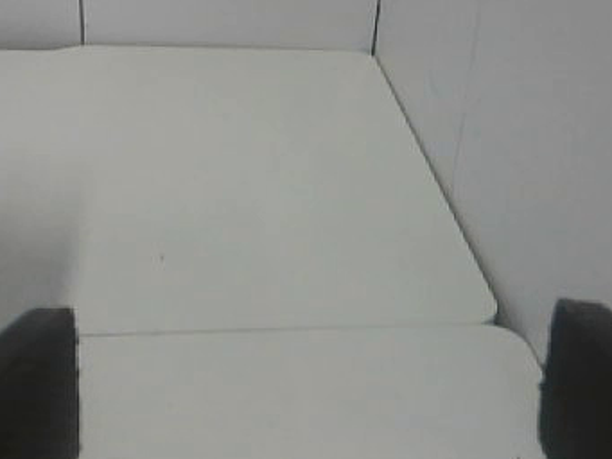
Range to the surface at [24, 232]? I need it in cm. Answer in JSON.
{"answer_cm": 74.4}

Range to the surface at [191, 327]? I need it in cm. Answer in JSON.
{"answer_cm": 66.1}

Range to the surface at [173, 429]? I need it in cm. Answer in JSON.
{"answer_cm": 59.4}

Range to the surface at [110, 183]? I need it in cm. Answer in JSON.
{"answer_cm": 81.8}

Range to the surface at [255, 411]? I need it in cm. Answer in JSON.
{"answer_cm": 61.3}

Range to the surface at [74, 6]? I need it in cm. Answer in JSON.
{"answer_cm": 101.4}

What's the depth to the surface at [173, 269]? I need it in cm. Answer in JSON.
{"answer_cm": 71.6}

